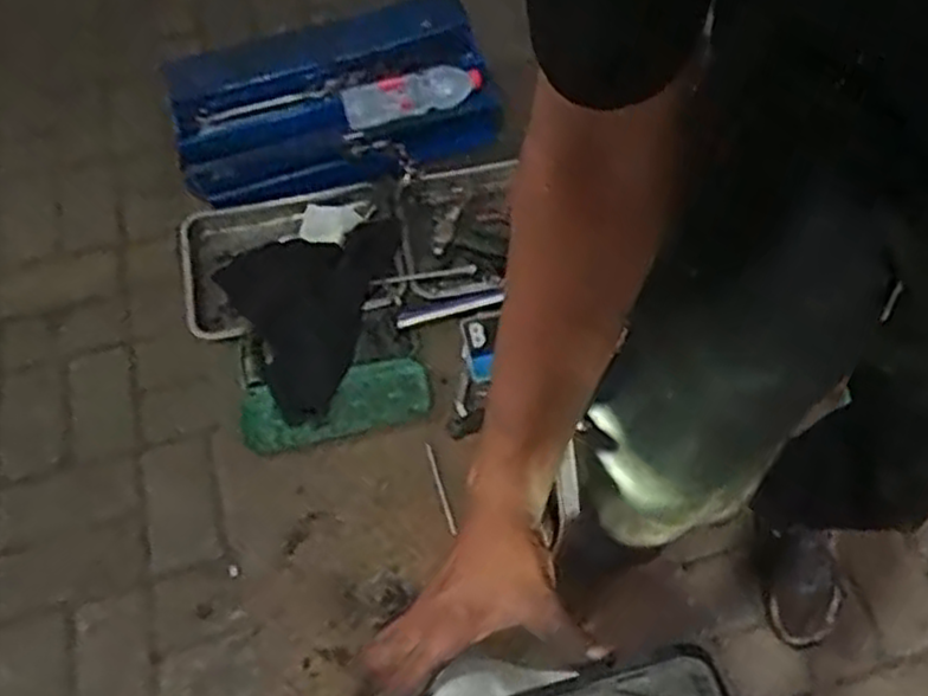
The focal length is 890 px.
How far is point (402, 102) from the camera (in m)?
1.521
